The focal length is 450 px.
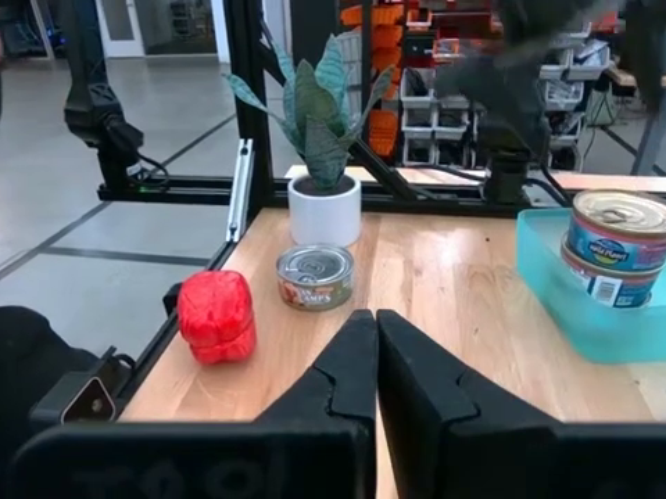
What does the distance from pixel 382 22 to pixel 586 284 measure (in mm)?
2374

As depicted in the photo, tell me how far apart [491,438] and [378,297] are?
17.57 inches

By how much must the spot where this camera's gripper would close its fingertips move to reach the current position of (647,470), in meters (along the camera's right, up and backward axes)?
(0.015, 0.002, 0.074)

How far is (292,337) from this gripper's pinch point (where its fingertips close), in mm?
340

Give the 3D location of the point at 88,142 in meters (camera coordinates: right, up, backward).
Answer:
(-0.377, 0.166, -0.681)

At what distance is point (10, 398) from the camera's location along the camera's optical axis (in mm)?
500

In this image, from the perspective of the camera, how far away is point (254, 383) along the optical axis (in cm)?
38.8

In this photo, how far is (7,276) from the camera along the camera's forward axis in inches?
82.89

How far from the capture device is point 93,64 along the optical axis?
0.625m

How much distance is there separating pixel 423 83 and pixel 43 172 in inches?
112.49

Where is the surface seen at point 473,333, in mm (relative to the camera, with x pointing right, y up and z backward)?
(137, -82, -435)

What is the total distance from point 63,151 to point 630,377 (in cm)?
426.8

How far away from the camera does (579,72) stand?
6.228 ft

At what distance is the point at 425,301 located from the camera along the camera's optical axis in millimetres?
480

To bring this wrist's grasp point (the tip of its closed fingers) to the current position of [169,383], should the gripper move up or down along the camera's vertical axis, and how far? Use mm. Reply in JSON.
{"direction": "down", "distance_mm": 99}

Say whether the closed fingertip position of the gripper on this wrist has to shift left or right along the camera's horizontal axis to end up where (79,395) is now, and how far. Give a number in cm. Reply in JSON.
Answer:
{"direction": "left", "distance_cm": 19.1}

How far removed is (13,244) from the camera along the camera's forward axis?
7.790 ft

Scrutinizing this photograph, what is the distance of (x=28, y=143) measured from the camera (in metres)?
3.891

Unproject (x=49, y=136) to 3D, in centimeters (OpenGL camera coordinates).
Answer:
(-262.1, 104.4, -407.0)

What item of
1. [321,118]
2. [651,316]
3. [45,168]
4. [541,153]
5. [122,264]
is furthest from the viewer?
[45,168]

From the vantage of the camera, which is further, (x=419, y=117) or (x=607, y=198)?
(x=419, y=117)

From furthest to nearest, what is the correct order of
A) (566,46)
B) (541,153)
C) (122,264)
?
(122,264) → (566,46) → (541,153)

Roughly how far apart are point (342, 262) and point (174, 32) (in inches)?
242.64

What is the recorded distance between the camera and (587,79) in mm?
1920

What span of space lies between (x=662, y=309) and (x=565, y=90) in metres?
1.937

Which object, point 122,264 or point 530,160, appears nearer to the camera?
point 530,160
